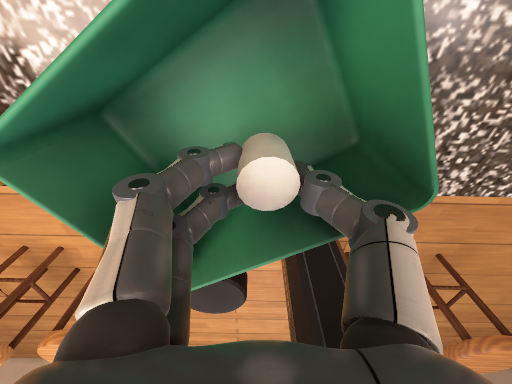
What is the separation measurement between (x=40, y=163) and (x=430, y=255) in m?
2.25

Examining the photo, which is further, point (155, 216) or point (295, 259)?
point (295, 259)

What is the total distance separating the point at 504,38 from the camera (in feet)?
0.40

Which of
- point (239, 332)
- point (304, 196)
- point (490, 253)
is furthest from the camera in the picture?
point (239, 332)

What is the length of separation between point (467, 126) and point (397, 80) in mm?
130

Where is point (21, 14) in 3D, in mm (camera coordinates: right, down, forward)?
(-134, -101, 115)

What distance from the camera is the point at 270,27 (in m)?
0.12

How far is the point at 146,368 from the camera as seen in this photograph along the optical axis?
0.100 ft

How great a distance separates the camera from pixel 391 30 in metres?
0.07

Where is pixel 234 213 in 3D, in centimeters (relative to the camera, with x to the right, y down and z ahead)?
(-1.8, 1.8, 17.1)

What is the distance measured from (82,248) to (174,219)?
2.08m

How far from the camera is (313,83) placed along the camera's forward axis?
132 mm

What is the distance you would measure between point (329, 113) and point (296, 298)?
0.73m

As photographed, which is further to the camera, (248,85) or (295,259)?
(295,259)

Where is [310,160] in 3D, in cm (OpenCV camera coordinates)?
(4.4, -2.5, 16.3)

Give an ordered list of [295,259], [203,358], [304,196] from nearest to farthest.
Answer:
[203,358] → [304,196] → [295,259]

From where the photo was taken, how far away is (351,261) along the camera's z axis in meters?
0.07

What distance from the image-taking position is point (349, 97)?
0.435ft

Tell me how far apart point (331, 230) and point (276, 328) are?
284.4 centimetres

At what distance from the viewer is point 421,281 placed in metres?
0.06

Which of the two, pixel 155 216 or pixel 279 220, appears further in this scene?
pixel 279 220

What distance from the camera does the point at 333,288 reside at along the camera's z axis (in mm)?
735

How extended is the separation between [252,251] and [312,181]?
0.06m
